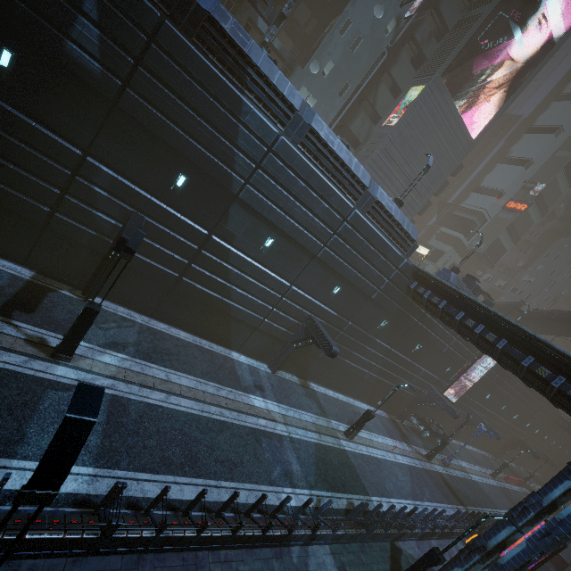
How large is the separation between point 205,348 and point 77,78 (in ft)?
44.6

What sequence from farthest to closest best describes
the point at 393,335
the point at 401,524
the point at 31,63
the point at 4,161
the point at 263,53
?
the point at 393,335
the point at 401,524
the point at 263,53
the point at 4,161
the point at 31,63

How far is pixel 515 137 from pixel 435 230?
64.5 feet

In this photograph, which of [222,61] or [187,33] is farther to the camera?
[222,61]

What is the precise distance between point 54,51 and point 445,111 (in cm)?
3085

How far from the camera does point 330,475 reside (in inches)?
595

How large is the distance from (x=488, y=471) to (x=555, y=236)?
48811 mm

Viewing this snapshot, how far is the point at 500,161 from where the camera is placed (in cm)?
4947

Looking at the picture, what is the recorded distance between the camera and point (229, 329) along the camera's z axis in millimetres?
18266

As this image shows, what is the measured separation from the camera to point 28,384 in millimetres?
9023

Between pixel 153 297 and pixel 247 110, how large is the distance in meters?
10.5

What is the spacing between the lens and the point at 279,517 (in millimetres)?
10883

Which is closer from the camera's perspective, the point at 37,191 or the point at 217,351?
the point at 37,191

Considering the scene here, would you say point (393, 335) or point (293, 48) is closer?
point (393, 335)

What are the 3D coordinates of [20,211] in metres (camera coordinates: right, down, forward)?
(-11.01, -3.09, 11.84)

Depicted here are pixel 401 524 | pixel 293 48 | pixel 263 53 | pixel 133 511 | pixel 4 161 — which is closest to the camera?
pixel 133 511

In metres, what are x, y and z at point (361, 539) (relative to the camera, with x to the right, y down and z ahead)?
(3.38, 11.25, 12.66)

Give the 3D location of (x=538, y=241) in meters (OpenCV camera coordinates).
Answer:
(52.19, -9.11, 58.91)

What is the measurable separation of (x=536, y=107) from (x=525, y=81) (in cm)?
2863

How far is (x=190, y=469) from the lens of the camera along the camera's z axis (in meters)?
10.3

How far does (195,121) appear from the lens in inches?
486

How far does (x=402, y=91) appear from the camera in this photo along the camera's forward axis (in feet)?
93.7

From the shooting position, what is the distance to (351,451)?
60.7 feet
